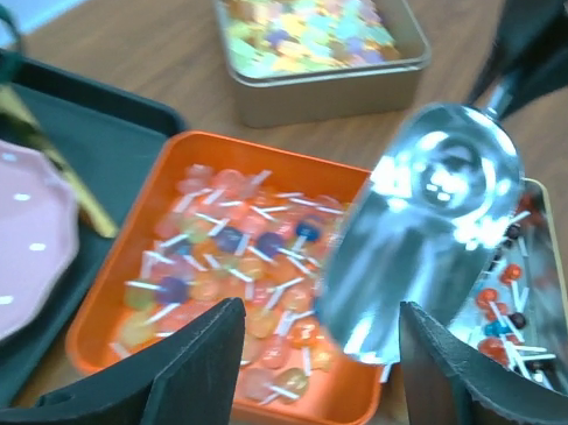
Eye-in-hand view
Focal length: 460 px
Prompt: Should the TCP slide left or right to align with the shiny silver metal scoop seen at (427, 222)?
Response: right

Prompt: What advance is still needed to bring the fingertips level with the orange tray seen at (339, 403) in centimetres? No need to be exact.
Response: 4

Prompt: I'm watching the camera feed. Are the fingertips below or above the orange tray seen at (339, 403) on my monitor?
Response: above

